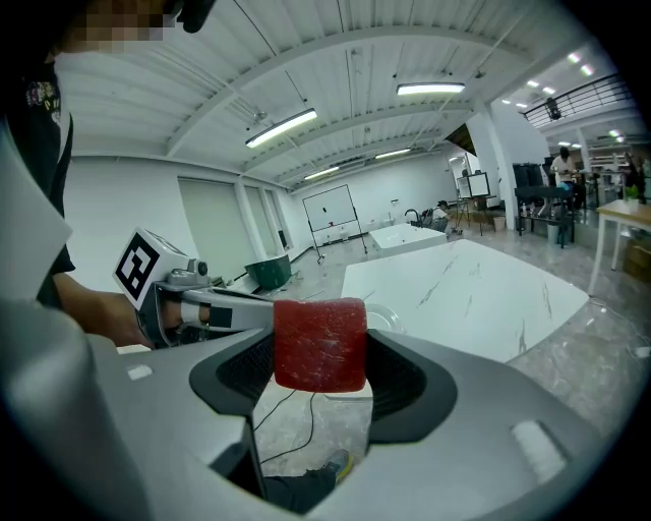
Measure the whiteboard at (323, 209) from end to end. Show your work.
True size ≈ 115.7 cm
Opposite edges: (308, 214), (351, 202)
Size in pixels = √((351 - 308)² + (214 - 202)²) = 45 px
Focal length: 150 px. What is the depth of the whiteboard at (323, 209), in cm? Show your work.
Distance = focal length × true size / size in pixels = 150 × 115.7 / 45 = 385.7 cm
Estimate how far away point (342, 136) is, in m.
3.226
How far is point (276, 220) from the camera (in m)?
4.781
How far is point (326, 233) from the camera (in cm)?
500.3
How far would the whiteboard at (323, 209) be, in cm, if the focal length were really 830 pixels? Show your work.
Distance = focal length × true size / size in pixels = 830 × 115.7 / 45 = 2134.0 cm
